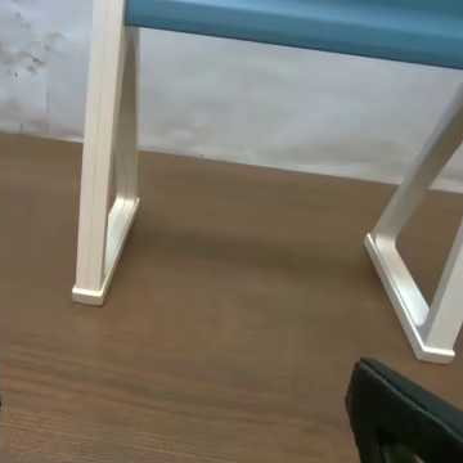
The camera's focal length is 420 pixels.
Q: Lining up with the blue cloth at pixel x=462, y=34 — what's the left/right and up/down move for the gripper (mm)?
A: 177 mm right, then 60 mm up
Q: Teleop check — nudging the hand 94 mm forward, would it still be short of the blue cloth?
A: yes
